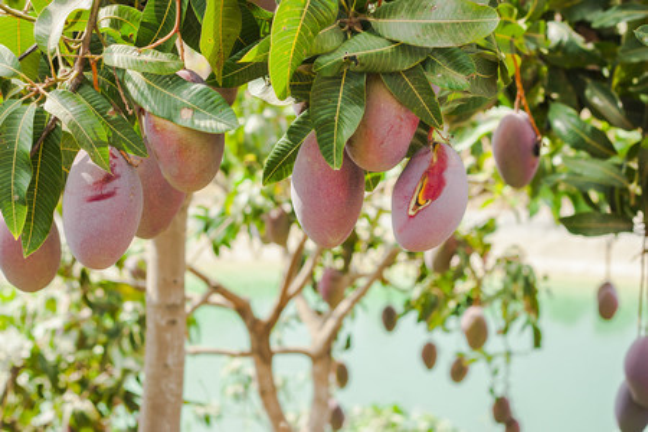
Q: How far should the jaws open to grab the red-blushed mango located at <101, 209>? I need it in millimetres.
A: 73
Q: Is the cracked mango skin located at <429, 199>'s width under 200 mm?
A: yes
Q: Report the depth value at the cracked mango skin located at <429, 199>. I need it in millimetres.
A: 1003
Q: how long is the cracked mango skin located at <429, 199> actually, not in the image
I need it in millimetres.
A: 106
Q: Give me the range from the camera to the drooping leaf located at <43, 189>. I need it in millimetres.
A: 995
